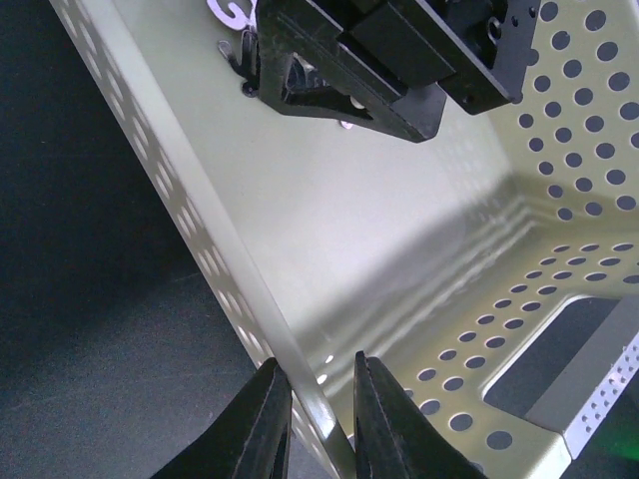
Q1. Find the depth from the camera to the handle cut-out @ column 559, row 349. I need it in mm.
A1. Its depth is about 244 mm.

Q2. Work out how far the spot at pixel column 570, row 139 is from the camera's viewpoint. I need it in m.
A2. Somewhere near 0.212 m.

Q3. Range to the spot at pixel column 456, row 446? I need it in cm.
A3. Around 13.4 cm.

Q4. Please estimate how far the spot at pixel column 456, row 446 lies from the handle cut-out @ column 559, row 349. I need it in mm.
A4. Around 151 mm, point to point.

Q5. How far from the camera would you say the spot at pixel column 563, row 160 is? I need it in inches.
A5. Maybe 8.6 in.

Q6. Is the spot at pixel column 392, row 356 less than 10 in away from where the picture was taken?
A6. Yes.

